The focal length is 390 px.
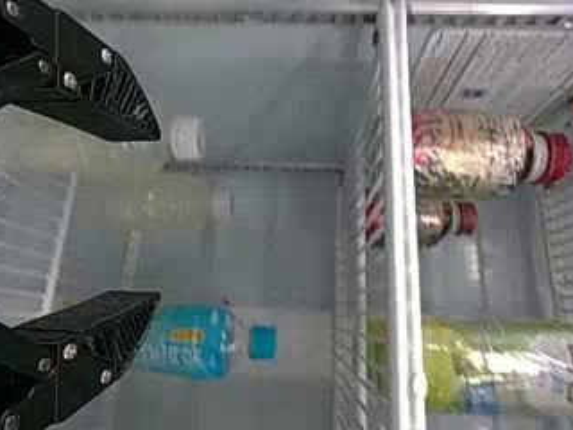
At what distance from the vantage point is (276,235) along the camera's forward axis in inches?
21.43

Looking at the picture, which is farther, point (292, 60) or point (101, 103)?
point (292, 60)

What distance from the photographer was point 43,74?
119mm

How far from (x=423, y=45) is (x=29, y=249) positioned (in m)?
0.367

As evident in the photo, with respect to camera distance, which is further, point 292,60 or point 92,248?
point 92,248

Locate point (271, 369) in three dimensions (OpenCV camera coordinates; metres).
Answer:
(-0.020, 0.199, 0.499)

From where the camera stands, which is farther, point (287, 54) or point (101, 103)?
point (287, 54)

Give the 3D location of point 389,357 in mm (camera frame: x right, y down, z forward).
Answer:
(48, 66, 179)

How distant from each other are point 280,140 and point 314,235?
5.76 inches

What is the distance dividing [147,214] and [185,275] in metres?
0.171

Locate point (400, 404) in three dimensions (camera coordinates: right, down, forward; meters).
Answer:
(0.050, 0.083, 0.169)

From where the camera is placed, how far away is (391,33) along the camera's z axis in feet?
0.724

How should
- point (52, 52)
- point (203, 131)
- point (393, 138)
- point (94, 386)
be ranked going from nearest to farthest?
point (52, 52)
point (94, 386)
point (393, 138)
point (203, 131)

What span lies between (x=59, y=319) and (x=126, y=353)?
0.103 feet

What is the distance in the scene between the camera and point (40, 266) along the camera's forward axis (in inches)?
13.66

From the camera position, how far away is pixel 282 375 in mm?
497

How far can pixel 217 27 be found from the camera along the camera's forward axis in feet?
0.946

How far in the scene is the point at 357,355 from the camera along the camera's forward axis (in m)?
0.330

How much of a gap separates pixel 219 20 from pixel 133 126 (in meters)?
0.157

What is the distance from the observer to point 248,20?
27.8 centimetres

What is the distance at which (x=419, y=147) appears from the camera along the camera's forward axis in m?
0.252

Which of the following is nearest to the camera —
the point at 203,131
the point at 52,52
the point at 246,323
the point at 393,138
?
the point at 52,52

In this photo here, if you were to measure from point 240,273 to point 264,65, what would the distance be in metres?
0.294
